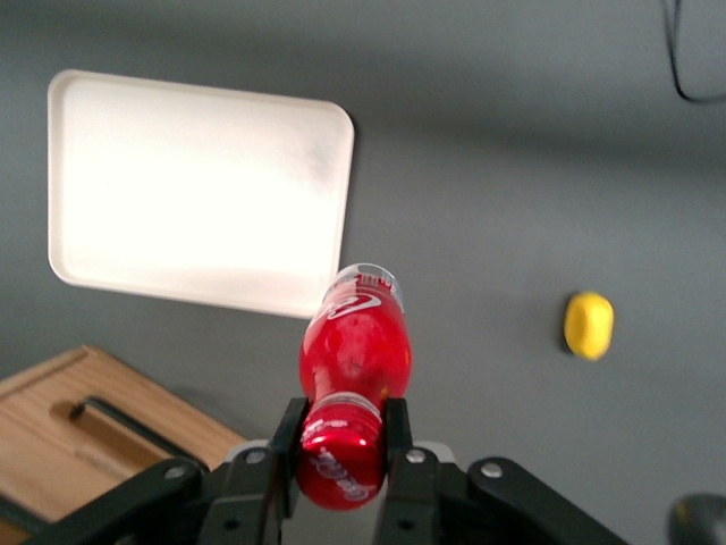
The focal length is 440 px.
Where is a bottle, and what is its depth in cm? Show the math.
Location: (356, 349)
Endpoints: (302, 385), (405, 388)
Span in pixels = sqrt((405 - 302)^2 + (388 - 385)^2) = 103 px
Real span: about 4.3 cm
Distance = focal length * real span / span in pixels = 440 * 4.3 / 103 = 18.4 cm
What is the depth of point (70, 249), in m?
0.58
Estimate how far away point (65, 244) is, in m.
0.58
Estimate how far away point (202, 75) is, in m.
0.54
